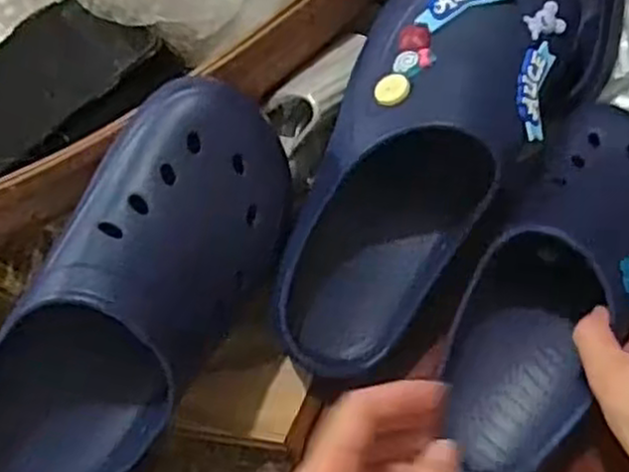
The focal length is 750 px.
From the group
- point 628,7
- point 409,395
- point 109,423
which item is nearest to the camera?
point 409,395

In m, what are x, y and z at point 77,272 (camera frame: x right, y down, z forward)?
(-0.117, 0.018, 0.399)

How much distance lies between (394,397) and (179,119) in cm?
19.1

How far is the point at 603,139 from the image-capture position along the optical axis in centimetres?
46.4

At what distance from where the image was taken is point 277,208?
0.45 meters

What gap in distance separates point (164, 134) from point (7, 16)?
0.30m

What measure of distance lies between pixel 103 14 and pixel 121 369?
23.0 centimetres

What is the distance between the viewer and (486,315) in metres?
0.46

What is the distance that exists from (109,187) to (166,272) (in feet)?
0.19

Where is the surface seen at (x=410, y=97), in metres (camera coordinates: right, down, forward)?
(0.055, -0.079, 0.426)

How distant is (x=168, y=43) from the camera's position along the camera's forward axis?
0.56 meters

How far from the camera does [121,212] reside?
1.354ft

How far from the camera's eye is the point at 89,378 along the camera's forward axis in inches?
16.92

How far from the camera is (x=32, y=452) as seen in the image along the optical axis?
437 millimetres

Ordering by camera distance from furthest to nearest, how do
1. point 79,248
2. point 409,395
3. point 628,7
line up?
1. point 628,7
2. point 79,248
3. point 409,395

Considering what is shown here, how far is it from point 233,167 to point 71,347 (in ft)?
0.41

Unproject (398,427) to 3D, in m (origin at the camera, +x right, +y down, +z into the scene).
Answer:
(0.041, 0.092, 0.359)

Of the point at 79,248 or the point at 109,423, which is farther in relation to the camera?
the point at 109,423

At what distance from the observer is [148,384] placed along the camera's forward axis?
44.1 cm

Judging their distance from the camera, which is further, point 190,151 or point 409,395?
point 190,151

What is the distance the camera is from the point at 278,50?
0.49 m

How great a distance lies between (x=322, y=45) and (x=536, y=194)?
0.591 feet
